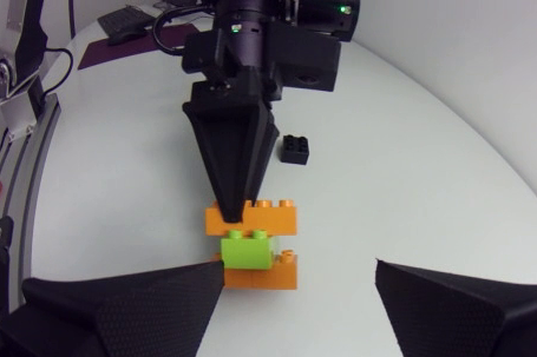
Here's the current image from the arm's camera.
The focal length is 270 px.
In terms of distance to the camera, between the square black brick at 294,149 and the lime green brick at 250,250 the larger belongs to the square black brick.
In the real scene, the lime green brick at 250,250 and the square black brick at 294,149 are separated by 0.180 m, point to point.
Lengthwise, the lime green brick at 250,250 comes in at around 0.034 m.
